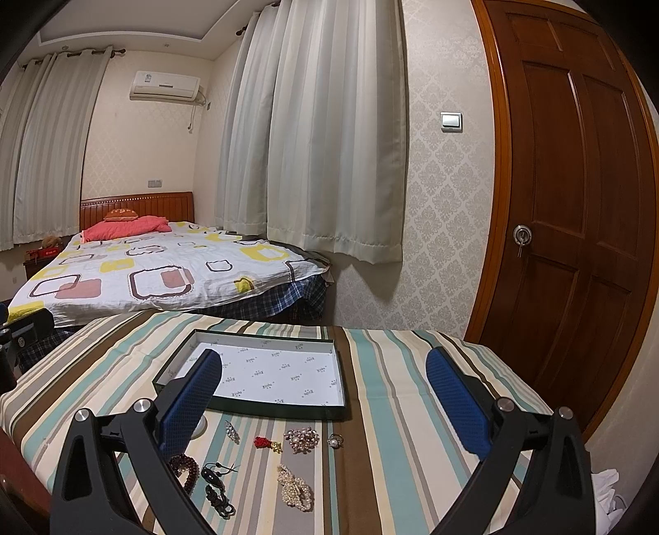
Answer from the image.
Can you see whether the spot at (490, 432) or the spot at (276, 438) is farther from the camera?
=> The spot at (276, 438).
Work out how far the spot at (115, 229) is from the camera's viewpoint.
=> Approximately 164.7 cm.
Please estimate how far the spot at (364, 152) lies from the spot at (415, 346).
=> Approximately 74.7 cm.
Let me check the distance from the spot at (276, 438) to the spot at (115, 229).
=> Approximately 232.4 cm.
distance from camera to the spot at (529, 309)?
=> Approximately 65.8 cm.
